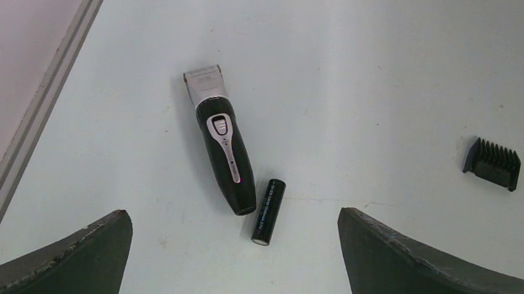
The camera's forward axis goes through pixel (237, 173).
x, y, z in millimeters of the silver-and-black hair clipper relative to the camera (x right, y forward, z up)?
(-9, 351, 13)
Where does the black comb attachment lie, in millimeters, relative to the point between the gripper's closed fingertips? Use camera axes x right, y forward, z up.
(267, 226, 32)
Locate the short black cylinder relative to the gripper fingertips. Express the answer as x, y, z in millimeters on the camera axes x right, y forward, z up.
(31, 201, -19)
